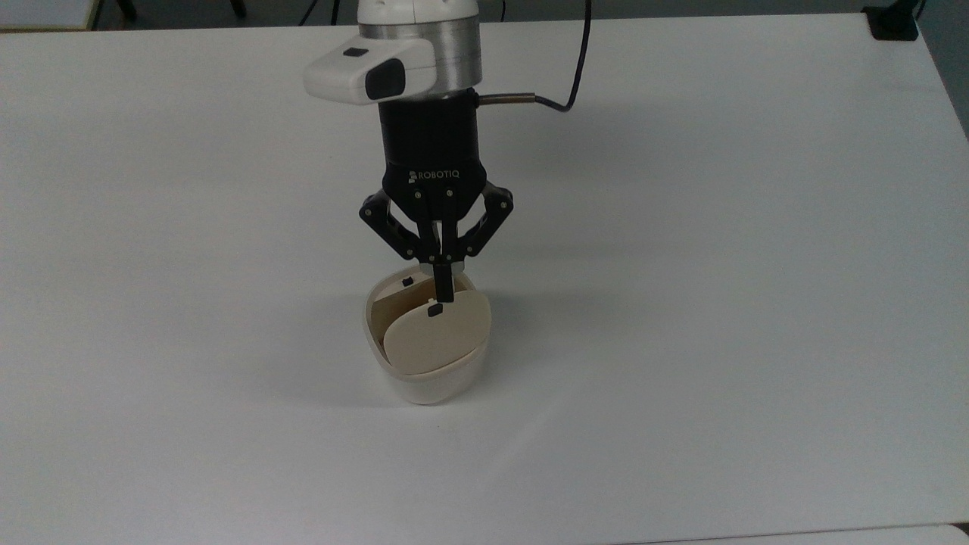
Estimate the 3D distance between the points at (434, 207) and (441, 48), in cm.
13.0
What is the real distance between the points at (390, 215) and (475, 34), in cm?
16.0
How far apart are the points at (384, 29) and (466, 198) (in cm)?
14.4
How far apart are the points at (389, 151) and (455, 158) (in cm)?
5.2
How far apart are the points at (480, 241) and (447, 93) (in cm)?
12.5
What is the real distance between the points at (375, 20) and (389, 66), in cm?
4.1
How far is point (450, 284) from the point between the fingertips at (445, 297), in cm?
2.1
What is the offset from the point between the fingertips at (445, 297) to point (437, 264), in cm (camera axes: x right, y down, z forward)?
-0.5, -2.8, -2.5
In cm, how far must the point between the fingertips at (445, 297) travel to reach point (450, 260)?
4.3
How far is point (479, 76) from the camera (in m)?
0.499
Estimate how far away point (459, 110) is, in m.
0.495
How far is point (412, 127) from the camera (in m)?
0.492
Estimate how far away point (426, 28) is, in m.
0.456
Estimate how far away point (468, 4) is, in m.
0.468
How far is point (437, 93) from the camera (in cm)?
48.9
